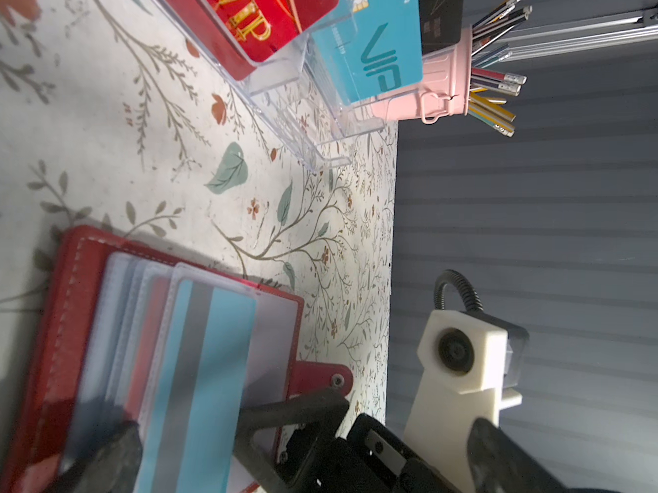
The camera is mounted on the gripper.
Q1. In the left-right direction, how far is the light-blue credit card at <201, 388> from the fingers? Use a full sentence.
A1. Compared with the fingertips, the light-blue credit card at <201, 388> sits off to the side by 3.5 cm left.

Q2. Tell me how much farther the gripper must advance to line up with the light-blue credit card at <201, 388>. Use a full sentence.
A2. Counting only the direction the gripper points, the light-blue credit card at <201, 388> is ahead of the jaw tips by 2.6 cm.

